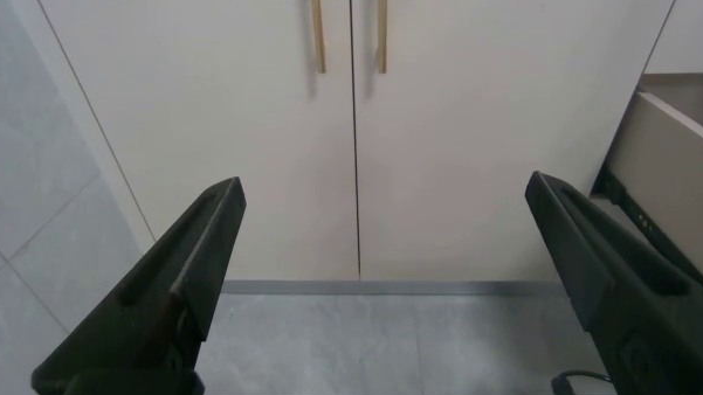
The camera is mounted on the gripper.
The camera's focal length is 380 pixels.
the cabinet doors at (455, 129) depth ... 0.610 meters
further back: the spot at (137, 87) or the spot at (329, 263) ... The spot at (329, 263)
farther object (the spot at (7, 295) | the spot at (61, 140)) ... The spot at (61, 140)
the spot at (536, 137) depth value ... 0.613 meters
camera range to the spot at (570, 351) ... 0.807 meters
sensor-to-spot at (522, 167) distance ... 0.650 meters
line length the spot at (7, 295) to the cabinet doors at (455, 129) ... 0.674 meters
